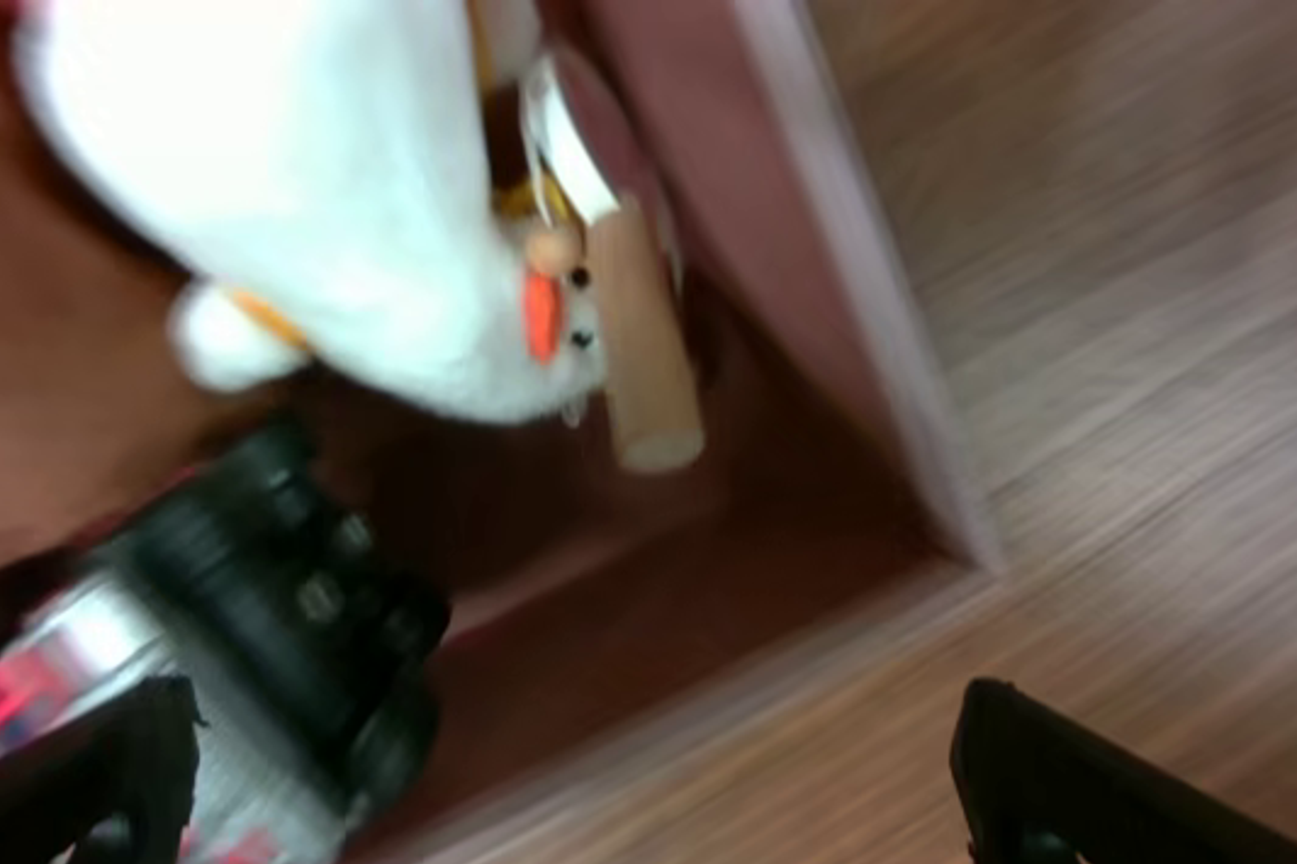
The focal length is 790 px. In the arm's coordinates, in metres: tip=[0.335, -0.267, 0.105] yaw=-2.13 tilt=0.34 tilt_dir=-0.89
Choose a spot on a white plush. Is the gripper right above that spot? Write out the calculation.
White plush: at (264, 122)
Going straight down, the gripper lands at: (525, 509)
Offset right in the image ≈ -0.045 m
Offset up in the image ≈ 0.079 m
Image right, in the arm's axes = (cos(yaw), sin(yaw)) = (cos(-2.13), sin(-2.13)) = (-0.531, -0.848)
Image up, in the arm's axes = (-sin(yaw), cos(yaw)) = (0.848, -0.531)
Move = offset right × image right + offset up × image up = -0.045 × (-0.531, -0.848) + 0.079 × (0.848, -0.531) = (0.091, -0.004) m
Goal = tip + move = (0.335, -0.267) + (0.091, -0.004) = (0.426, -0.271) m
Distance to move = √(0.091² + (-0.004)²) = 0.091 m
Lined up (within 0.02 m)? 0.091 ≥ 0.02, so no
